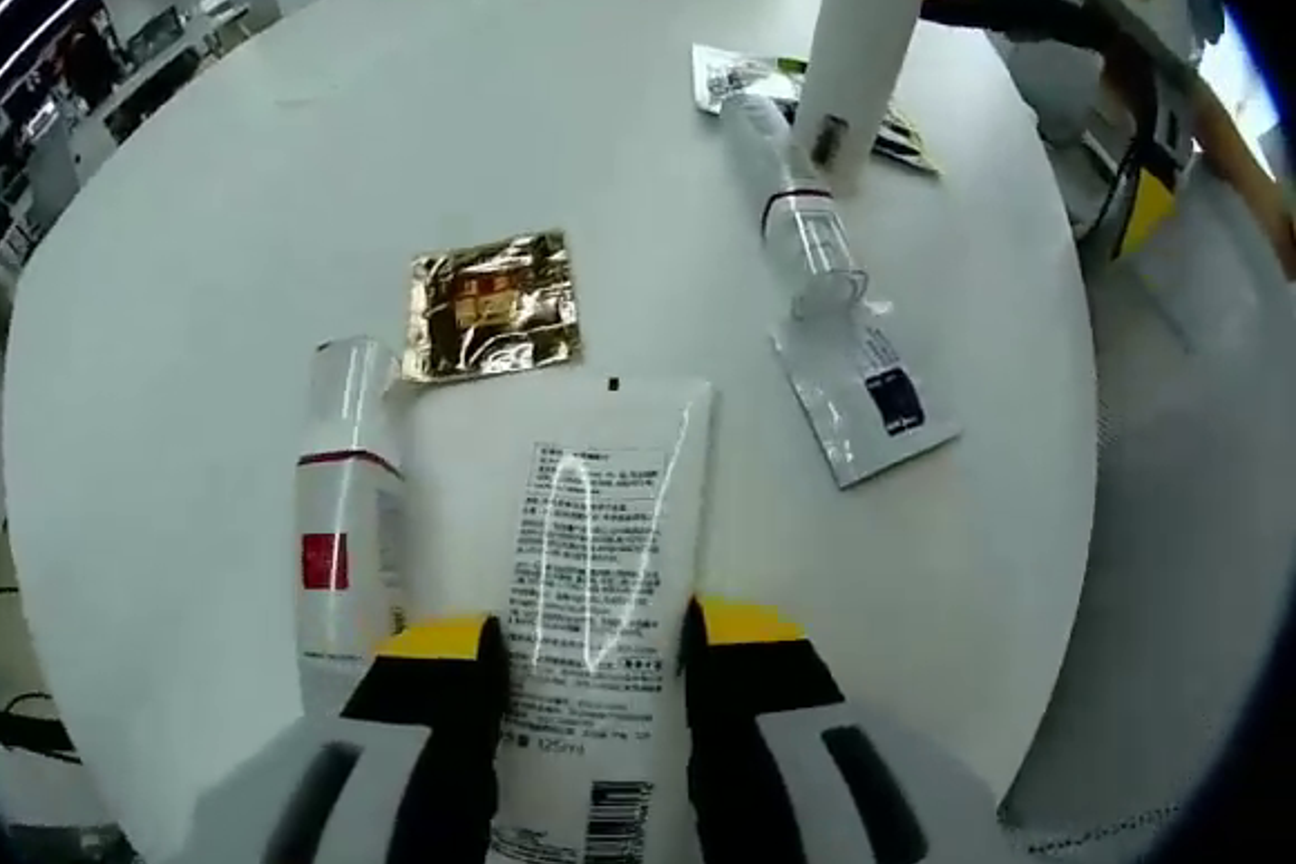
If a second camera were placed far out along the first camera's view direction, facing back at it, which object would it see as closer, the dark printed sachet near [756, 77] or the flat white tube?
the dark printed sachet
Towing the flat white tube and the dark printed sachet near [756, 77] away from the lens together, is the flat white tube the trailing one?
yes
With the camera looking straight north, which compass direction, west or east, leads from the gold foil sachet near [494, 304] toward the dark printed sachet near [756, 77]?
east
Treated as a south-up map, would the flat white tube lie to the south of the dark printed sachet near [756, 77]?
no
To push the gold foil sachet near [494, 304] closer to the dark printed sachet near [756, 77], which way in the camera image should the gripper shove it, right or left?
right
